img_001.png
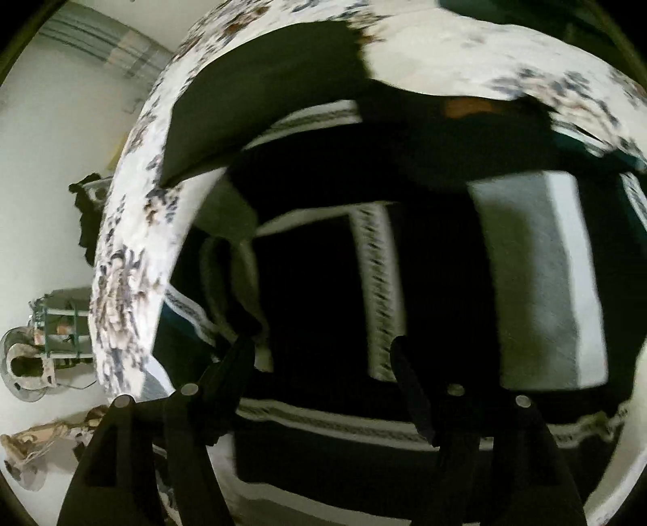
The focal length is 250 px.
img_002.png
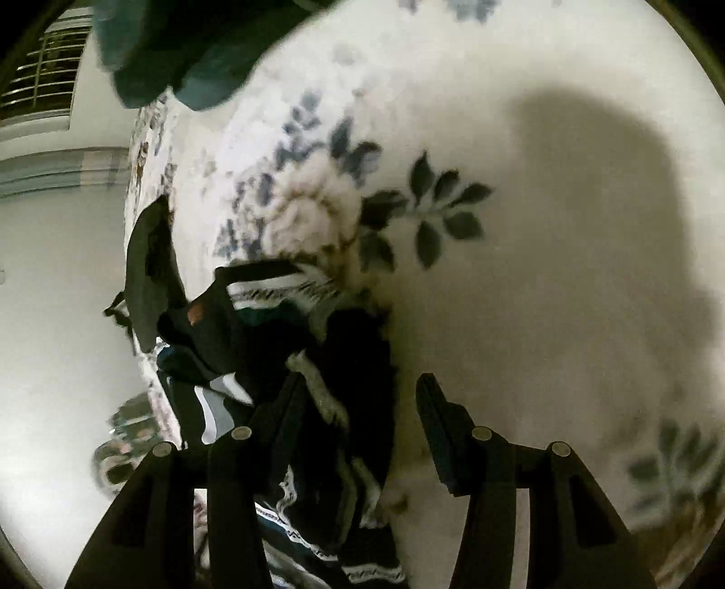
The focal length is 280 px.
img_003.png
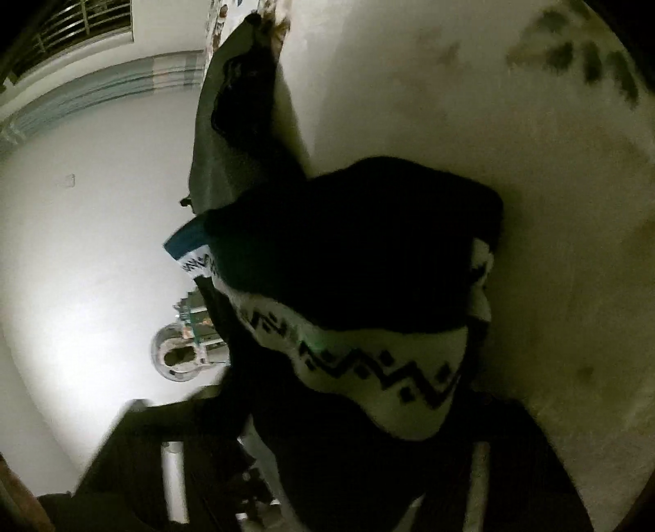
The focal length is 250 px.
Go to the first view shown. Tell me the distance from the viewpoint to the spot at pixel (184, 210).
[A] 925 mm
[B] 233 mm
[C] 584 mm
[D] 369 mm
[B]
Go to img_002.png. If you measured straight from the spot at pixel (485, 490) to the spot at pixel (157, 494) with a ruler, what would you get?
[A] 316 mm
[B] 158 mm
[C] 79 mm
[C]
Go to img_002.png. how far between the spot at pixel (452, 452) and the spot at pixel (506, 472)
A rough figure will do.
16 mm
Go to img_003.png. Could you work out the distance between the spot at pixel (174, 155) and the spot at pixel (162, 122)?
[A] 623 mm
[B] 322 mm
[B]
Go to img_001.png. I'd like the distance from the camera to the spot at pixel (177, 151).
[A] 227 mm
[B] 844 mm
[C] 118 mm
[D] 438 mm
[A]
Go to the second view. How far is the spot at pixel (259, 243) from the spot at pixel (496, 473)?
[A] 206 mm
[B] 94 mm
[A]
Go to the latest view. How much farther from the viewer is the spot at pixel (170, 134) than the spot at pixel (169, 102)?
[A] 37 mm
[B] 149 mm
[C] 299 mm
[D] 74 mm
[C]
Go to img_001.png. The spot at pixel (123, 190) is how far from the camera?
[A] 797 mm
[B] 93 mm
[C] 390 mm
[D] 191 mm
[C]
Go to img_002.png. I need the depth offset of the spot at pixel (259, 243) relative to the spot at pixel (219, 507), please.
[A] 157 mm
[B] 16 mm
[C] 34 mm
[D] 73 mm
[A]
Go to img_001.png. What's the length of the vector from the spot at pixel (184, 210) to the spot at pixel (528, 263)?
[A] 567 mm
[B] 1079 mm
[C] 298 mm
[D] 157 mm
[C]
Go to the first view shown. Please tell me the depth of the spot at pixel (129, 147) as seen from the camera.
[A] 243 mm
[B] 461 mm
[B]
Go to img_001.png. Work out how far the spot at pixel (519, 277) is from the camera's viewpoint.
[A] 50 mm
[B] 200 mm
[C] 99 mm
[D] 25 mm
[C]
